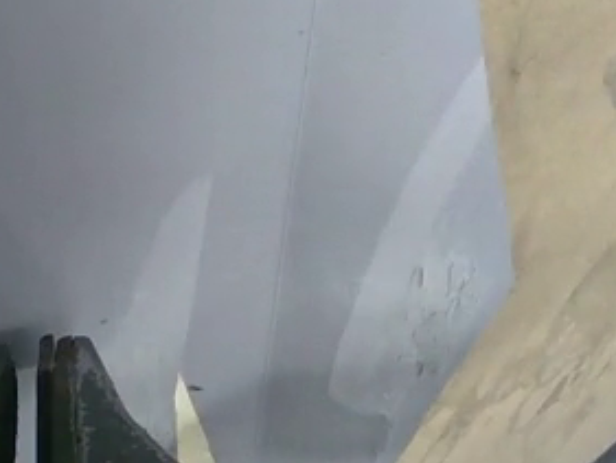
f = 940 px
Prompt: camera to pixel (318,323) distance pls
[centimetres] Return JSON.
Response: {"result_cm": 20.8}

Prompt: Do you think pixel (496,279) or pixel (253,281) is closer to the camera? Return JSON.
Response: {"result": "pixel (253,281)"}

Prompt: What distance is pixel (369,249) from the camera at in centimetres? Return JSON.
Response: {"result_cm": 20.3}

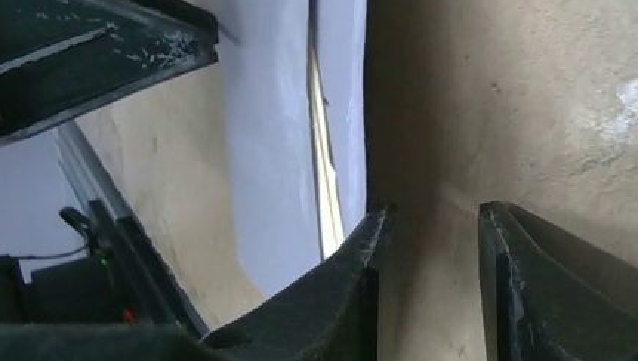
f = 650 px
Prompt: camera to pixel (2,175) distance pls
[centimetres] Return JSON.
Response: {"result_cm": 79.9}

Prompt: Do you think pixel (168,65) or pixel (406,278) is closer to the camera? Return JSON.
Response: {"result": "pixel (406,278)"}

Prompt: What distance is pixel (350,182) from the camera at in centimetres? Return JSON.
Response: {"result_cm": 18.4}

